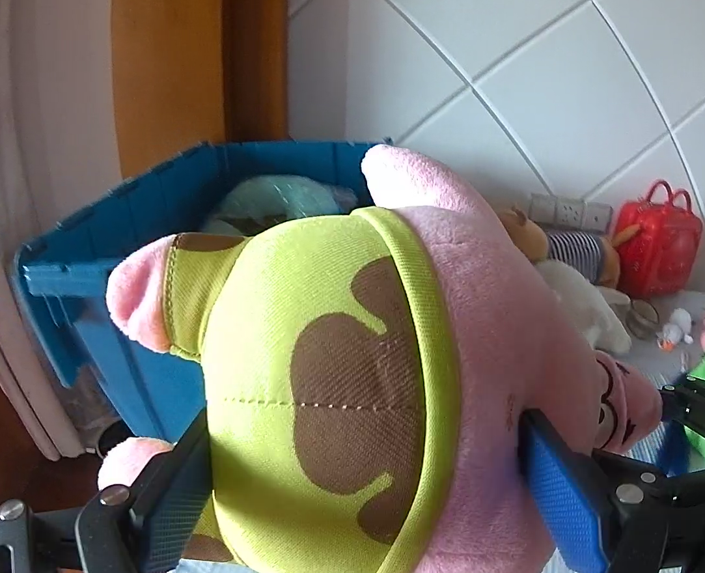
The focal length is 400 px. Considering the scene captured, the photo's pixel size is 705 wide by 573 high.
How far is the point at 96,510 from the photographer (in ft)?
0.21

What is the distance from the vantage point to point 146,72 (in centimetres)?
73.9

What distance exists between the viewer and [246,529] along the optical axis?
0.09 meters

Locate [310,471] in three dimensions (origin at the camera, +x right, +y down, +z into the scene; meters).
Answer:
(-0.011, 0.045, 0.091)

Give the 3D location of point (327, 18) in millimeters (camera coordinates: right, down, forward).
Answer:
(-65, -638, 796)

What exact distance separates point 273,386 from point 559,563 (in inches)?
17.85

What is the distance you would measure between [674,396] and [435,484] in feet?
0.63

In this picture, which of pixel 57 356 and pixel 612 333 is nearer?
pixel 57 356

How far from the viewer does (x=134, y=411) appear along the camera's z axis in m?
0.44

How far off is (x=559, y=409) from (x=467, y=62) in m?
0.93

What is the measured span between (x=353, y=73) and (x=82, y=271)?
78.1cm

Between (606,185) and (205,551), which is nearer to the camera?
(205,551)

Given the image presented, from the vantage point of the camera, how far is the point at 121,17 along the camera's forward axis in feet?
2.19

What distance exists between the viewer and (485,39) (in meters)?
0.78

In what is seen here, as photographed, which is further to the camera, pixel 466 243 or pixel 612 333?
pixel 612 333

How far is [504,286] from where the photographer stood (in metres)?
0.11

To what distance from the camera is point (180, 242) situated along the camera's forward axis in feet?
0.40

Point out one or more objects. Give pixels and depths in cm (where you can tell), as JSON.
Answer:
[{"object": "red toy case", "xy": [659, 237], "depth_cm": 72.4}, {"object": "blue crate", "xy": [107, 267]}]
